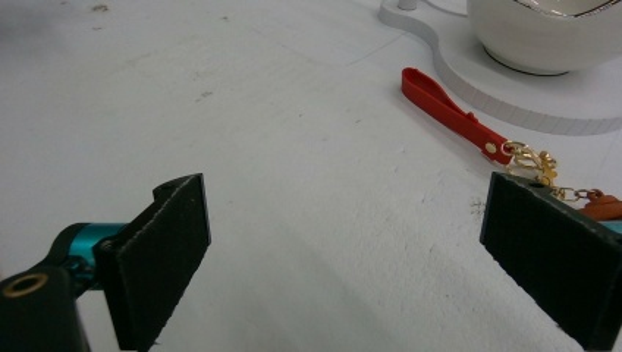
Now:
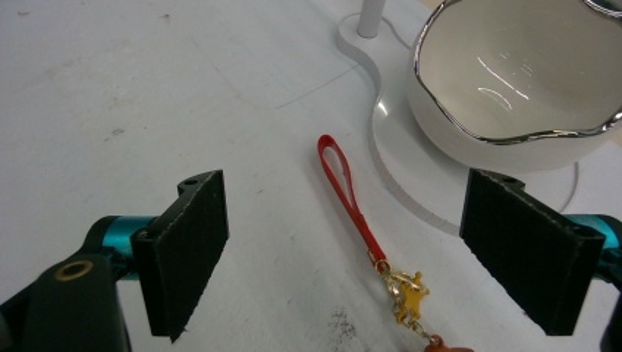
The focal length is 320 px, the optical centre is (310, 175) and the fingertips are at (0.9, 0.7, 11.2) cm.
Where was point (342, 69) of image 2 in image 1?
[393, 36]
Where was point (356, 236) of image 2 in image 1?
[463, 142]
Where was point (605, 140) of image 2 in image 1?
out of view
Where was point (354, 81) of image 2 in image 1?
[408, 42]
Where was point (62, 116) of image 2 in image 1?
[151, 89]
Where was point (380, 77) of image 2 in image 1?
[434, 31]
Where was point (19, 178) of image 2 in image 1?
[122, 135]
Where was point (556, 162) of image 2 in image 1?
out of view
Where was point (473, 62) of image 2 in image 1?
out of view
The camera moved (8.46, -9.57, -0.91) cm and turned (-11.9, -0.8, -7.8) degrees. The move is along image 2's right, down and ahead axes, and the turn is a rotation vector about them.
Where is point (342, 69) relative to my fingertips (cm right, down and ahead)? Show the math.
Match in image 1: (393, 36)
Lens distortion: small
With the camera's turn undone = (393, 36) rotated by (11.9, 0.8, 7.8) degrees = (433, -38)
Shift in y = -38 - 69 = -107 px
Pixels from centre = -38 - 175 = -213 px
Depth = (focal length * move down - pixels from centre * move ahead) / shift = (320 * (-9.57) - (-213) * (-0.91)) / (-107) = (-3062.4 - 193.83) / (-107) = -3256.23 / (-107) = 30.4 cm
Right of the camera = (x - centre x) * depth / focal length = (342 - 310) * 30.4 / 320 = 3.0 cm
Down from the camera = (y - centre y) * depth / focal length = (69 - 175) * 30.4 / 320 = -10.1 cm
Offset = (right, down, depth) - fingertips = (3.0, -10.1, 30.4) - (0.9, 0.7, 11.2) = (2.1, -10.8, 19.2) cm
If I closed now, would that point be between the fingertips? no
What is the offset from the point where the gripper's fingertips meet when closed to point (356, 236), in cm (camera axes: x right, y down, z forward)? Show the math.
Match in image 1: (463, 142)
Lens distortion: small
With the camera's turn undone = (463, 142) rotated by (11.9, 0.8, 7.8) degrees = (482, 95)
Shift in y = 95 - 236 = -141 px
Pixels from centre = 95 - 175 = -80 px
Depth = (focal length * move down - pixels from centre * move ahead) / shift = (320 * (-9.57) - (-80) * (-0.91)) / (-141) = (-3062.4 - 72.8) / (-141) = -3135.2 / (-141) = 22.2 cm
Right of the camera = (x - centre x) * depth / focal length = (356 - 310) * 22.2 / 320 = 3.2 cm
Down from the camera = (y - centre y) * depth / focal length = (236 - 175) * 22.2 / 320 = 4.2 cm
Offset = (right, down, depth) - fingertips = (3.2, 4.2, 22.2) - (0.9, 0.7, 11.2) = (2.3, 3.5, 11.0) cm
If I closed now, would that point be between the fingertips? no
